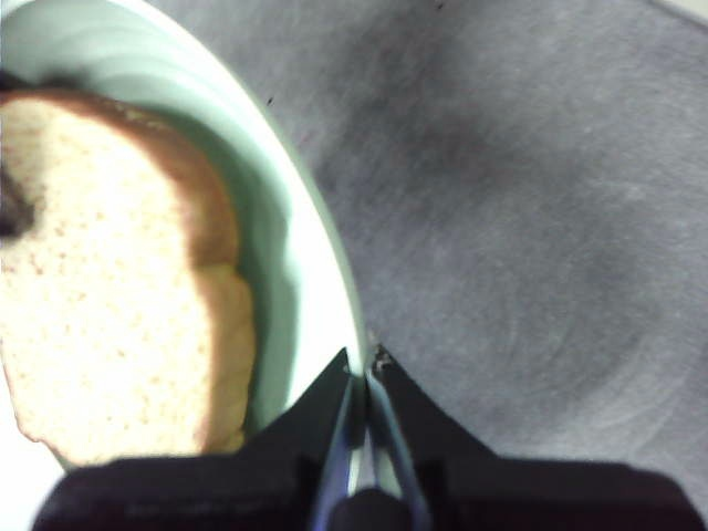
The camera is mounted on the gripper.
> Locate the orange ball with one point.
no orange ball visible
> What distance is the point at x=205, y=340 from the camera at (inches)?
5.8 inches
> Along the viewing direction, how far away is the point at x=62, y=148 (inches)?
6.1 inches
